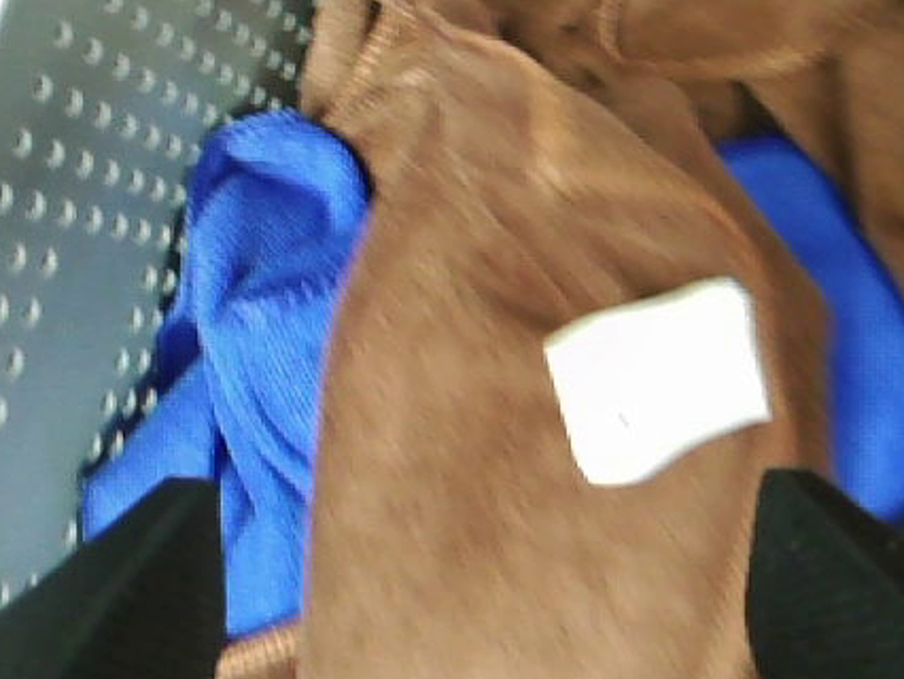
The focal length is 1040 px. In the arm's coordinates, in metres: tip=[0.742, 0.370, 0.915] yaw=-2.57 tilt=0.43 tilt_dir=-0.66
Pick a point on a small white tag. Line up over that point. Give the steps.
Small white tag: pixel (658, 374)
Spot straight below the gripper: (530, 467)
Error right in the picture ≈ 0.022 m
Error up in the picture ≈ 0.018 m
Picture right, in the arm's axes = (cos(yaw), sin(yaw)) = (cos(-2.57), sin(-2.57)) = (-0.841, -0.541)
Picture up, in the arm's axes = (-sin(yaw), cos(yaw)) = (0.541, -0.841)
Move = error right × picture right + error up × picture up = 0.022 × (-0.841, -0.541) + 0.018 × (0.541, -0.841) = (-0.009, -0.027) m
Goal = tip + move = (0.742, 0.370) + (-0.009, -0.027) = (0.733, 0.343) m
Distance to move = √((-0.009)² + (-0.027)²) = 0.028 m
Lined up to begin with (within 0.02 m)? 0.028 ≥ 0.02, so no
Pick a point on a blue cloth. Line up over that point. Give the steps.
Blue cloth: pixel (281, 192)
Spot straight below the gripper: (530, 467)
Error right in the picture ≈ -0.064 m
Error up in the picture ≈ 0.056 m
Picture right, in the arm's axes = (cos(yaw), sin(yaw)) = (cos(-2.57), sin(-2.57)) = (-0.841, -0.541)
Picture up, in the arm's axes = (-sin(yaw), cos(yaw)) = (0.541, -0.841)
Move = error right × picture right + error up × picture up = -0.064 × (-0.841, -0.541) + 0.056 × (0.541, -0.841) = (0.084, -0.012) m
Goal = tip + move = (0.742, 0.370) + (0.084, -0.012) = (0.826, 0.358) m
Distance to move = √(0.084² + (-0.012)²) = 0.085 m
Lined up to begin with (within 0.02 m)? 0.085 ≥ 0.02, so no
